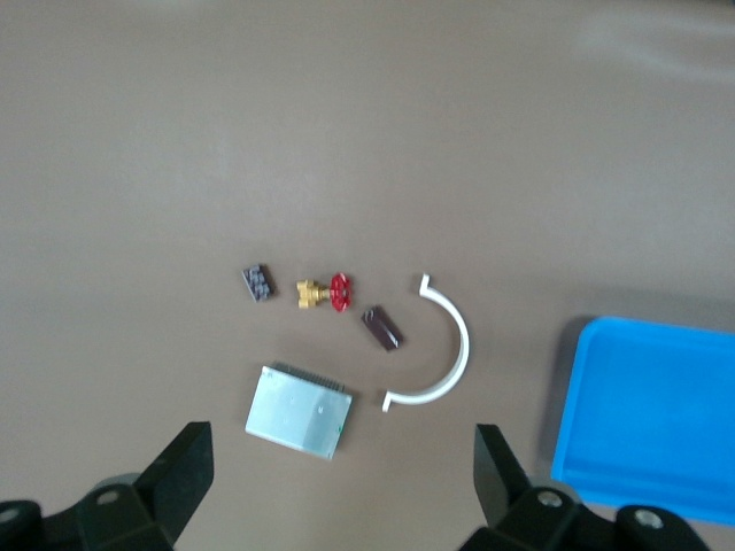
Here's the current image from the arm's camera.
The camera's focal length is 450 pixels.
forward gap from the jaw tips along the tool axis to the red valve located at (340, 289): 43.2 centimeters.
sideways offset of the red valve located at (340, 289) from fingertips: Left: 3.1 centimeters.
wrist cam up-down from the gripper's centerline to the red valve located at (340, 289): Up: 1.2 centimeters.
